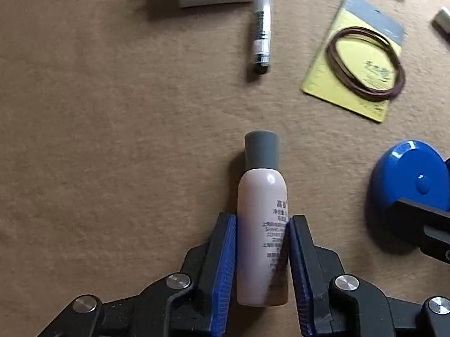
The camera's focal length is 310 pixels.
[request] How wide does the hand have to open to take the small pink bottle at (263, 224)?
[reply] 2.0 cm
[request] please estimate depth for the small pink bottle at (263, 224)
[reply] 11.4 cm
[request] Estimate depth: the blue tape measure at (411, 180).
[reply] 14.0 cm
